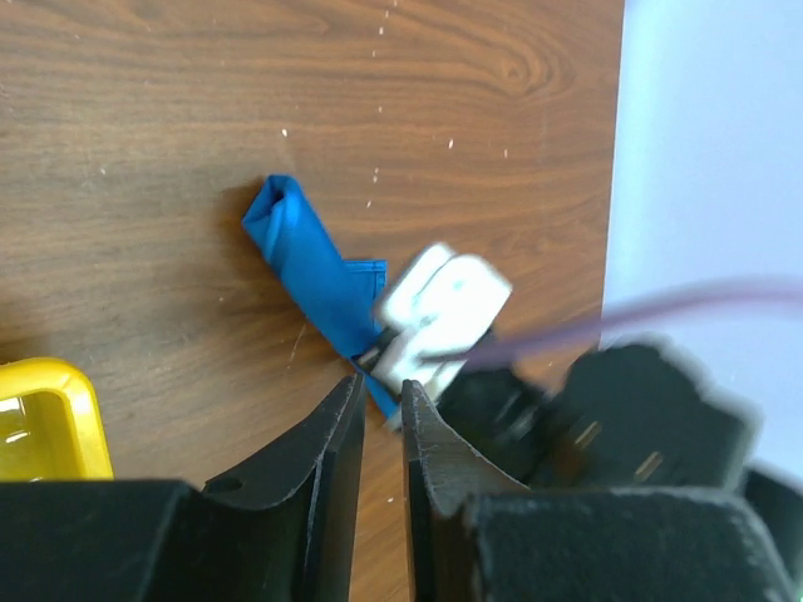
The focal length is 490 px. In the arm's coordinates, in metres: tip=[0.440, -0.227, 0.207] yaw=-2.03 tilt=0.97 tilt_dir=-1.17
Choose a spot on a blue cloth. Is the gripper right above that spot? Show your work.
Blue cloth: pixel (333, 289)
Where the gripper would land: (162, 306)
Offset right in the picture ≈ 0.090 m
Offset up in the picture ≈ 0.008 m
Picture right, in the arm's axes = (cos(yaw), sin(yaw)) = (cos(-2.03), sin(-2.03)) = (-0.443, -0.896)
Picture up, in the arm's axes = (-sin(yaw), cos(yaw)) = (0.896, -0.443)
Move = offset right × picture right + offset up × picture up = 0.090 × (-0.443, -0.896) + 0.008 × (0.896, -0.443) = (-0.033, -0.084) m
New position = tip + move = (0.440, -0.227) + (-0.033, -0.084) = (0.407, -0.311) m
Length of the move = √((-0.033)² + (-0.084)²) = 0.090 m
Lined up (within 0.02 m)? 0.090 ≥ 0.02, so no
